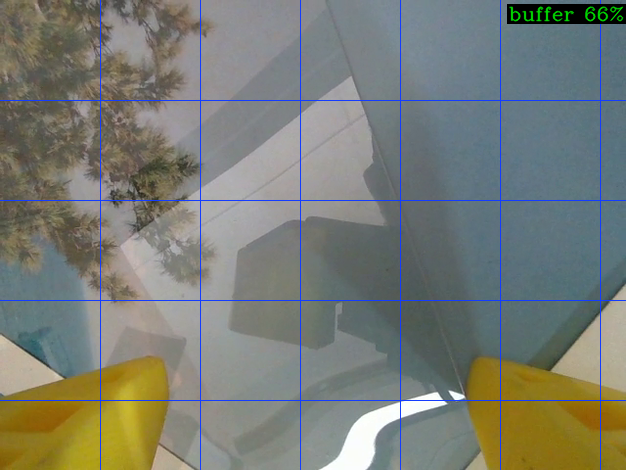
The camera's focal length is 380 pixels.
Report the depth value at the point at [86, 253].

Somewhere near 11.6 centimetres.

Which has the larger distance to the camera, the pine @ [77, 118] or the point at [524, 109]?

The pine @ [77, 118] is the more distant one.

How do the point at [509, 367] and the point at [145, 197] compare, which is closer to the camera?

I'd say the point at [509, 367].

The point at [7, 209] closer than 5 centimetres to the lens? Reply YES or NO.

NO

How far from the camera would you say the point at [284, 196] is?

Close to 9.4 centimetres.

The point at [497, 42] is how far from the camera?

The depth is 7.5 centimetres.

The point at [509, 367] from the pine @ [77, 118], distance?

My estimate is 12.7 centimetres.

